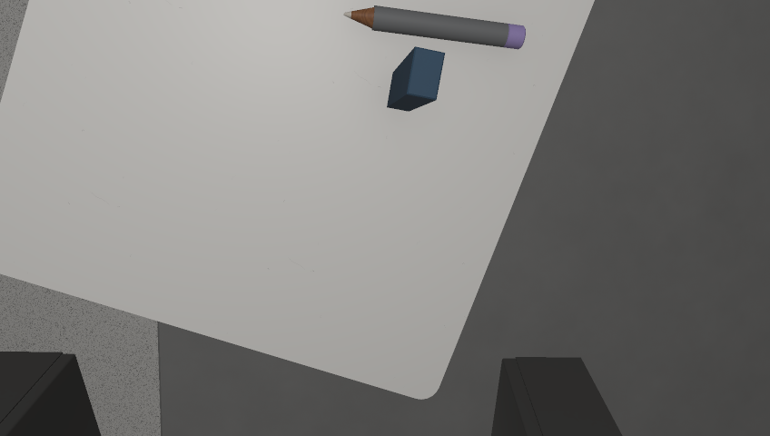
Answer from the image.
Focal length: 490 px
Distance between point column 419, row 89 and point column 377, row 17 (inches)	4
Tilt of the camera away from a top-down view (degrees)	11
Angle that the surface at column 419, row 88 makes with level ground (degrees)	0
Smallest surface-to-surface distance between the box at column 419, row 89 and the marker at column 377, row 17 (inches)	1
